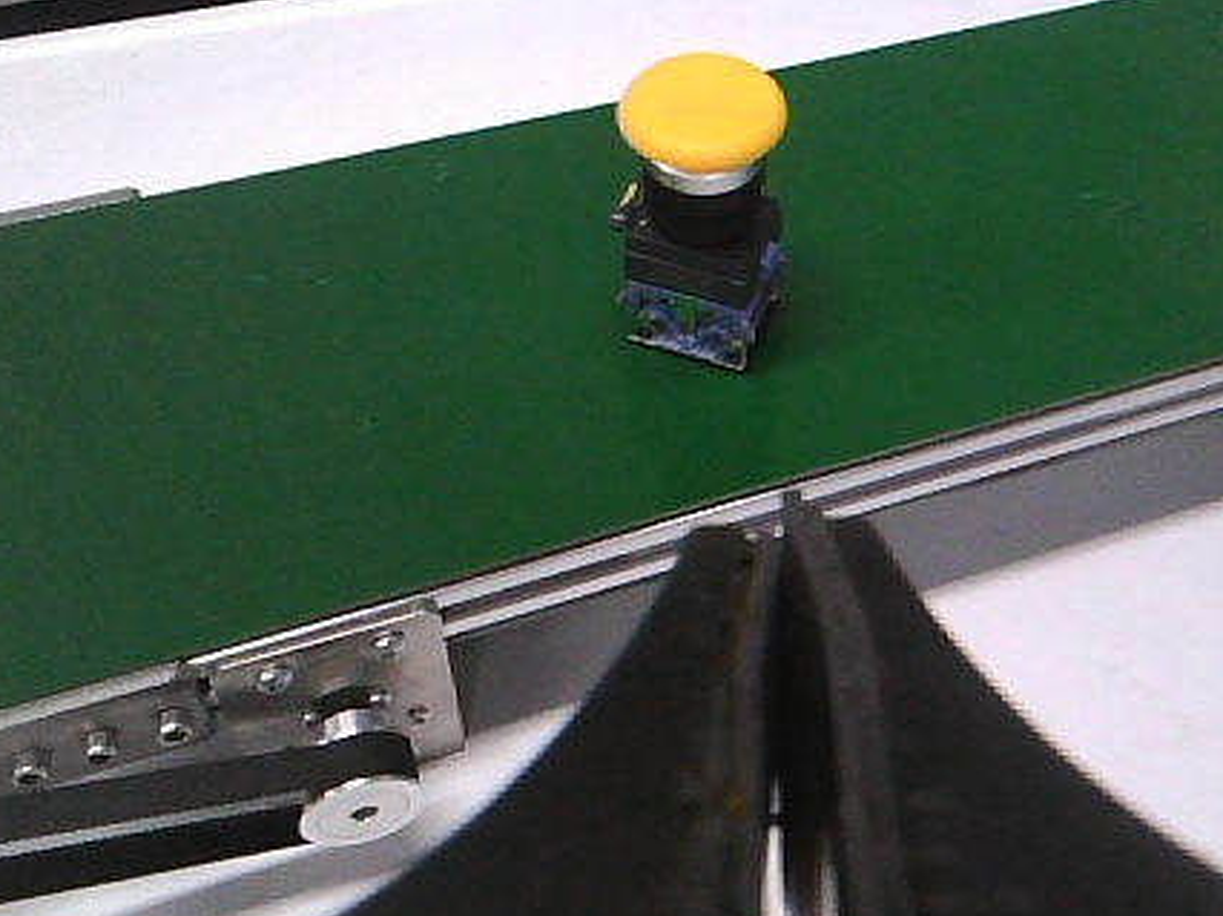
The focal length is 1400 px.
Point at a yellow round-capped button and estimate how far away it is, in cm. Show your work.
Pixel: (701, 113)
Edges: (618, 113), (785, 113)
Apparent span = 785 − 618 = 167 px
Real span ≈ 3.6 cm
Depth = focal length × real span / apparent span = 1400 × 3.6 / 167 = 30.2 cm
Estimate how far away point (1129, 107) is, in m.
0.433
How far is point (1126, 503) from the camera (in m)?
0.414
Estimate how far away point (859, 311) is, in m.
0.374
